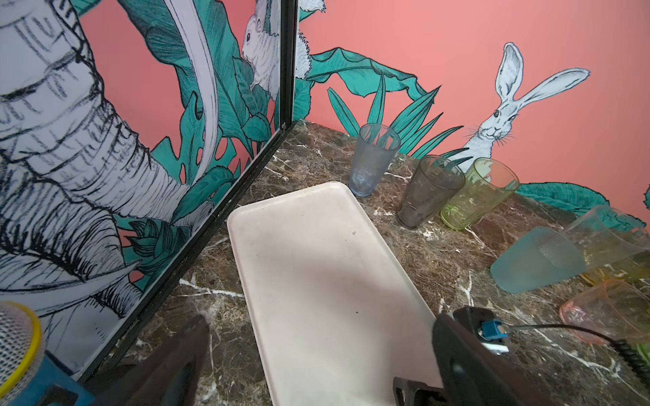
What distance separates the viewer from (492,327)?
0.240 metres

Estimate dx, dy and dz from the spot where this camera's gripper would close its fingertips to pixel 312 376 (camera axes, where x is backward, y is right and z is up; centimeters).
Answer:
(-22.1, -0.6, -18.2)

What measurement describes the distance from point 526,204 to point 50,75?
881 millimetres

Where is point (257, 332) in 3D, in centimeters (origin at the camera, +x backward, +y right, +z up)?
(-33.7, -8.9, -18.8)

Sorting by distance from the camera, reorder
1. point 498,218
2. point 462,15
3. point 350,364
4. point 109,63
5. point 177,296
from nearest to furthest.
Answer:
point 109,63
point 350,364
point 177,296
point 462,15
point 498,218

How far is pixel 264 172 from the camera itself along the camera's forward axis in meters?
0.538

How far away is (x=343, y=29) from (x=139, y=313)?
0.660 metres

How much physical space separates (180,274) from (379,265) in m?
0.348

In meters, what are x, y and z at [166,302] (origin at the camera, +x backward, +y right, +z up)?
(-0.344, -0.229, -0.150)

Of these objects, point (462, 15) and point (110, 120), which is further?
point (462, 15)

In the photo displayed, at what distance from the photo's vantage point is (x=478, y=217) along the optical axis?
1.534 feet

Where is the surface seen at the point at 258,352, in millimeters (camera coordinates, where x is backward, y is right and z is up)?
(-319, -83, -205)

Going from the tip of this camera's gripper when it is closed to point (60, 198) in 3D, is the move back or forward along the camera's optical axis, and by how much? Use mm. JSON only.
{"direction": "forward", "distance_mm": 133}

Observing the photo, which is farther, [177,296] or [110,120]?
[177,296]

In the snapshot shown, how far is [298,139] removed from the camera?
633 millimetres

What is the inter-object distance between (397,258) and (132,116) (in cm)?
46.4

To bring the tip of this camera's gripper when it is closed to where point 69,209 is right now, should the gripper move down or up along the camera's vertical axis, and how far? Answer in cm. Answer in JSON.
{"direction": "up", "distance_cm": 3.7}

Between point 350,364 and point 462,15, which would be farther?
point 462,15

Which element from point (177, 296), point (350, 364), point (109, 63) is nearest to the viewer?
point (109, 63)

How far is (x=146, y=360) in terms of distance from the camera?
7.0 centimetres

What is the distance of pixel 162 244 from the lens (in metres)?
0.389

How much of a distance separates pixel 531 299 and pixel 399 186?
32.1 centimetres

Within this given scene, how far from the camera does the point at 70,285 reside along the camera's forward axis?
10.44 inches

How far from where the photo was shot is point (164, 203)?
1.186 feet

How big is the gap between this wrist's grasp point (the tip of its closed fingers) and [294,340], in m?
0.288

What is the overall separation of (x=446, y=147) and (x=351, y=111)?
276 mm

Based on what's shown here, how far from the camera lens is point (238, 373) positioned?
0.306 metres
